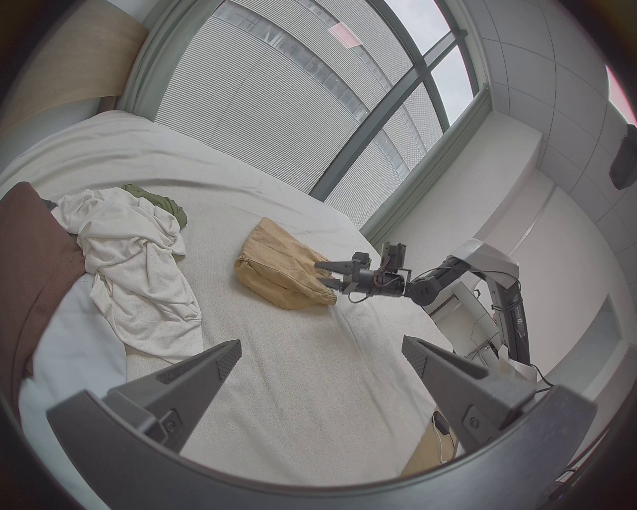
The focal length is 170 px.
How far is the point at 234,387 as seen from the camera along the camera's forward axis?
0.177m

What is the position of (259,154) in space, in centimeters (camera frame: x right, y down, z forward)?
(-40.7, -70.8, 107.6)

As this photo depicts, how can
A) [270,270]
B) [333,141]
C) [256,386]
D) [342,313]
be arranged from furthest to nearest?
[333,141]
[342,313]
[270,270]
[256,386]

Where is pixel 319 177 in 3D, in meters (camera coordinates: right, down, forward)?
(0.022, -0.683, 1.436)

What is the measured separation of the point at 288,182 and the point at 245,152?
419mm

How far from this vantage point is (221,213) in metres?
0.422

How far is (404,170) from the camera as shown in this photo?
64.25 inches

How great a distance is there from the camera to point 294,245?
1.558 ft

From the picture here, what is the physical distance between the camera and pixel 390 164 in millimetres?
1508

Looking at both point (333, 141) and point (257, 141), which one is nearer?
point (257, 141)

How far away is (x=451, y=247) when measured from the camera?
1.585 meters

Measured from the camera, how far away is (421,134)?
4.523 ft

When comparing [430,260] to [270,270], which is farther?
[430,260]

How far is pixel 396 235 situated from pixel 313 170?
4.245 ft

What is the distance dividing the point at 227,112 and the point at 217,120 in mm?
80

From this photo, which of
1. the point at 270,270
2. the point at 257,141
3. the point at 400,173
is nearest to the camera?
the point at 270,270

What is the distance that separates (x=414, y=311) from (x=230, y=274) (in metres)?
0.916

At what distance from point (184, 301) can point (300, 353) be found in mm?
209

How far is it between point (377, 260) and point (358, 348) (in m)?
0.822

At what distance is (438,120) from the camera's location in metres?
1.327

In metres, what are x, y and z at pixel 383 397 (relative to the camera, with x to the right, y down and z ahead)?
(0.144, 0.313, 0.295)

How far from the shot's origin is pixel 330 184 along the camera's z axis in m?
1.389

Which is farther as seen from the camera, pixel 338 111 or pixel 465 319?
pixel 465 319
